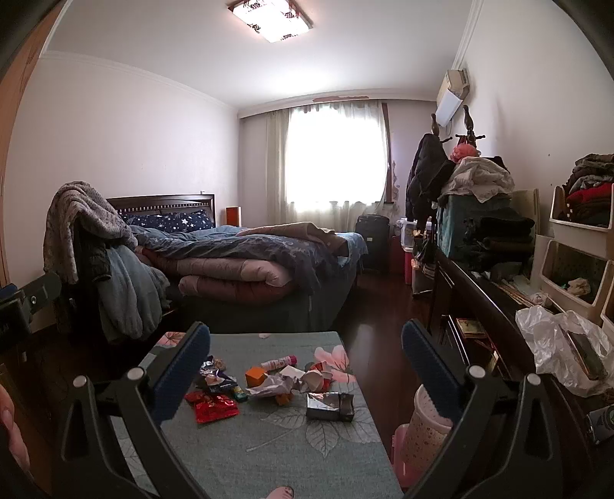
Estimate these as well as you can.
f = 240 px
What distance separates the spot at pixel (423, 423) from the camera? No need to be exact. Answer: approximately 41 cm
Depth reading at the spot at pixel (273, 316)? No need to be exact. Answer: approximately 85 cm
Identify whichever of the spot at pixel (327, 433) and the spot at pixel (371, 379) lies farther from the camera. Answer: the spot at pixel (371, 379)
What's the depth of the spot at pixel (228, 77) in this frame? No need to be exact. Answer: approximately 225 cm
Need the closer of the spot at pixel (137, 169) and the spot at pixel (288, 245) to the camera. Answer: the spot at pixel (288, 245)
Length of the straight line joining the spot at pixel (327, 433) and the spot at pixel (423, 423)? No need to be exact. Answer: approximately 27 cm
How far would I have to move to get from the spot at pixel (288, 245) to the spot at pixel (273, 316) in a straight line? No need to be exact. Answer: approximately 27 cm
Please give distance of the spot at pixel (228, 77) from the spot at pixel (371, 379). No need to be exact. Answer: approximately 343 cm
